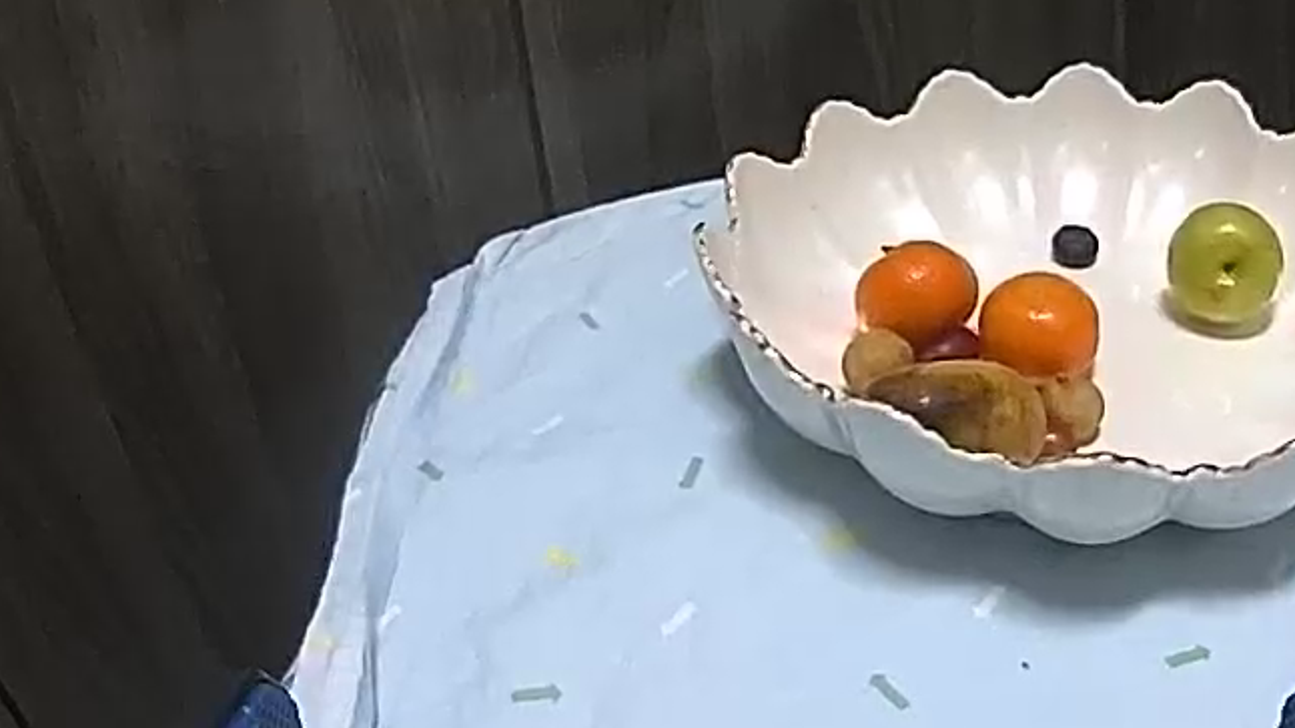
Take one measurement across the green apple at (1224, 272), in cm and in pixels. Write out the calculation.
Actual span ~ 5.3 cm
Endpoints: (1219, 338), (1230, 204)
Span in the image = sqrt((1230 - 1219)**2 + (338 - 204)**2) = 134 px
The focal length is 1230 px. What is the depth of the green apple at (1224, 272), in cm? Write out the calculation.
Depth = focal length * actual span / span in the image = 1230 * 5.3 / 134 = 48.6 cm
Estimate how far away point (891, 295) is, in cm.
45.2
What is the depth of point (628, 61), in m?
0.652
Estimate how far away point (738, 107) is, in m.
0.703
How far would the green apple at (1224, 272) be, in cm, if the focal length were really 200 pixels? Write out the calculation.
Depth = focal length * actual span / span in the image = 200 * 5.3 / 134 = 7.9 cm
